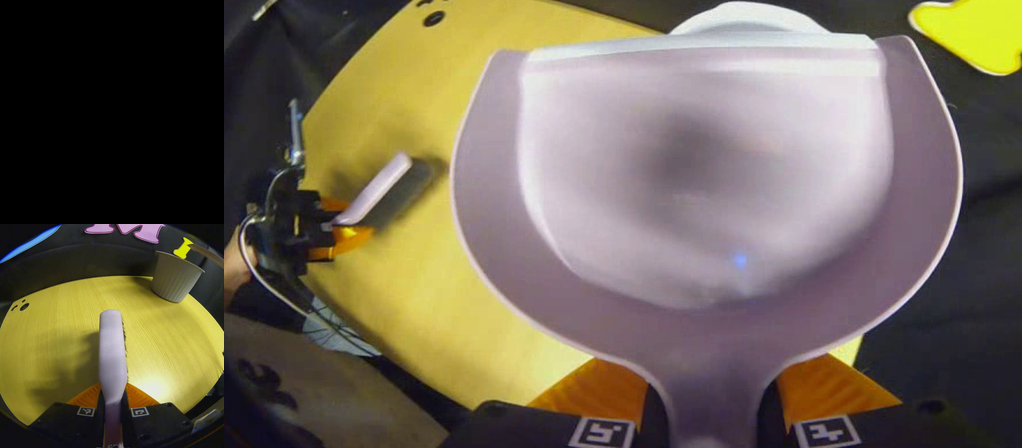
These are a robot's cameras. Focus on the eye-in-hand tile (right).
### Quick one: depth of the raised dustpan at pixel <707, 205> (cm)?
16 centimetres.

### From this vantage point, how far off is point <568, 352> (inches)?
17 inches.

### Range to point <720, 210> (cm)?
16 centimetres.

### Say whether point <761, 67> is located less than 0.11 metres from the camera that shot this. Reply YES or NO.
NO.

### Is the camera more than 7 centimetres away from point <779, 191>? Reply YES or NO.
YES.

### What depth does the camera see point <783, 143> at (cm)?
15 centimetres.

